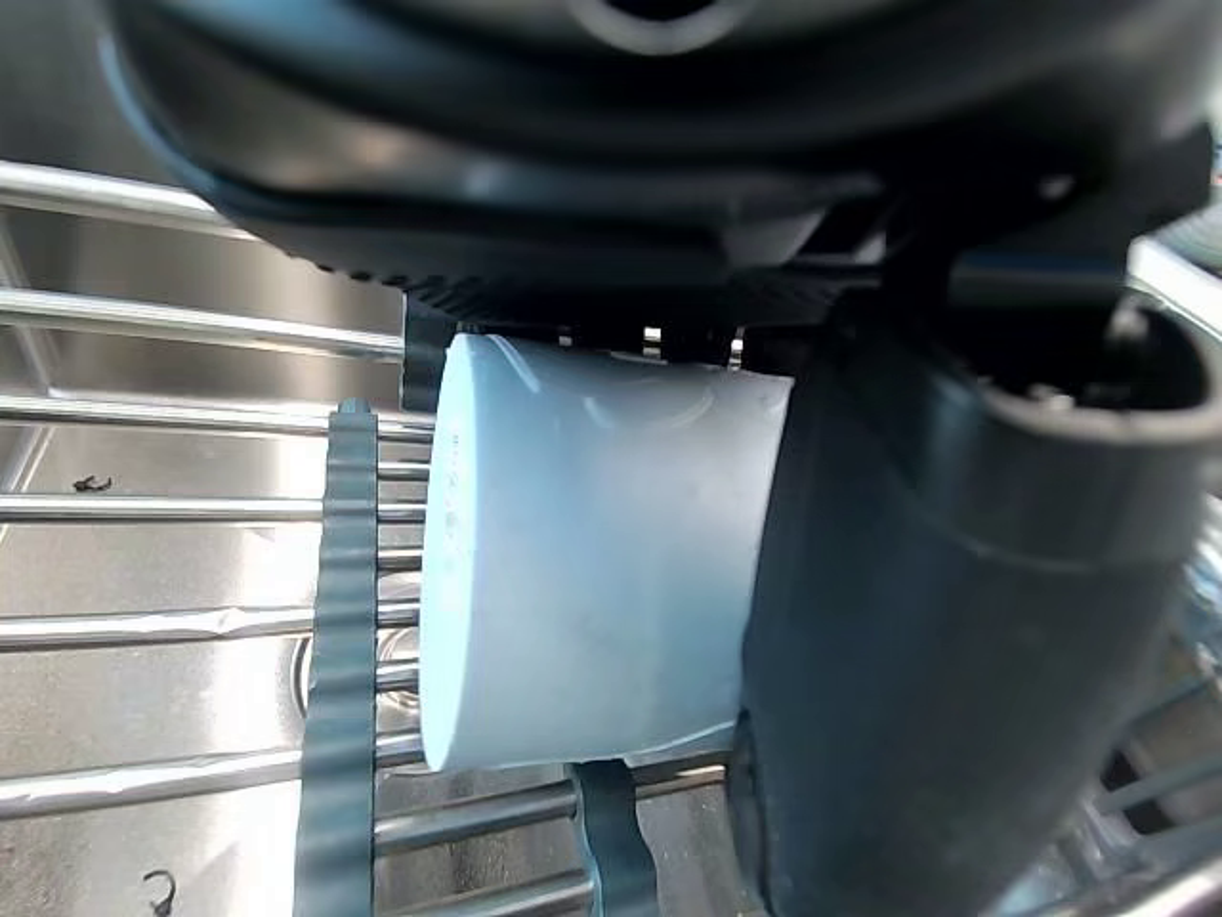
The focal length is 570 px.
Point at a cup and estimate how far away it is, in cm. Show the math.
Location: (600, 482)
Edges: (563, 761), (620, 357)
Size in the image = sqrt((620 - 563)^2 + (761 - 357)^2) = 408 px
Actual size: about 5.7 cm
Depth = focal length * actual size / size in the image = 570 * 5.7 / 408 = 8.0 cm
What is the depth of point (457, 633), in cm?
7.4
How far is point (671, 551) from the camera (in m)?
0.07
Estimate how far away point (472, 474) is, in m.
0.07
